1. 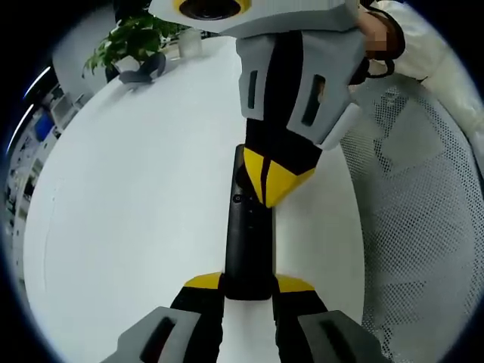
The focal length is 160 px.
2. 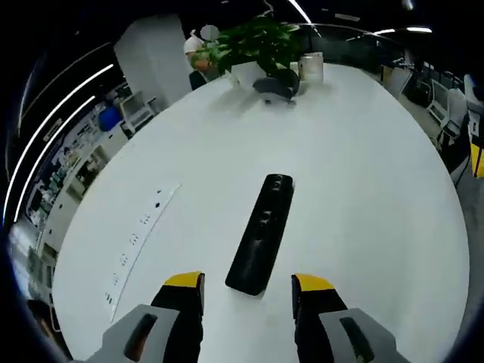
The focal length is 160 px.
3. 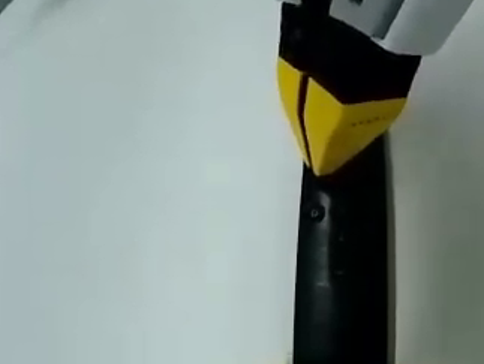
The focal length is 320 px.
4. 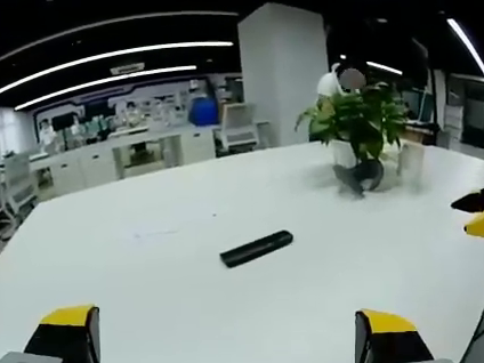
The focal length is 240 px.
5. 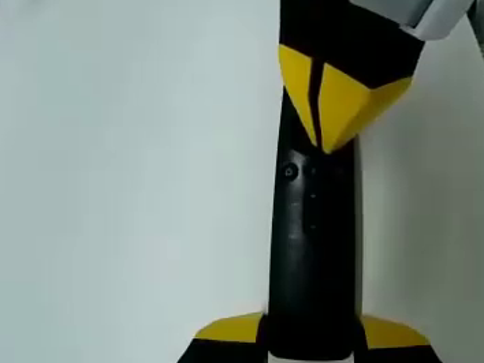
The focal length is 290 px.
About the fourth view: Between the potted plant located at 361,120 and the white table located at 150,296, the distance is 706 millimetres.
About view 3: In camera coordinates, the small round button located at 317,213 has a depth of 131 millimetres.
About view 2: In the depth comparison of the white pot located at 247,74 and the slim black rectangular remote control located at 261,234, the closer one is the slim black rectangular remote control.
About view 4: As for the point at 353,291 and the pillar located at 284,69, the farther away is the pillar located at 284,69.
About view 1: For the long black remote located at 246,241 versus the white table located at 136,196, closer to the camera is the long black remote.
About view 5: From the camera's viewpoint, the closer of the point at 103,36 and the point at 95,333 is the point at 95,333.
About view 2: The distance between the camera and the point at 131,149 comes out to 498 millimetres.
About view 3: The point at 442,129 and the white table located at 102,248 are 203 millimetres apart.
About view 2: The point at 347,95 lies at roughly 383 millimetres from the camera.
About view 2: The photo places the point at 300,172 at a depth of 228 millimetres.
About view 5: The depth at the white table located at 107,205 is 168 millimetres.
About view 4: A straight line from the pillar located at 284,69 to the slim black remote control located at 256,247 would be 2755 millimetres long.
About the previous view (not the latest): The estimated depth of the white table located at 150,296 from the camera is 339 millimetres.
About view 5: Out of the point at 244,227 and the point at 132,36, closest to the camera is the point at 244,227.
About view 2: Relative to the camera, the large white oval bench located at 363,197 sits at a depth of 179 millimetres.
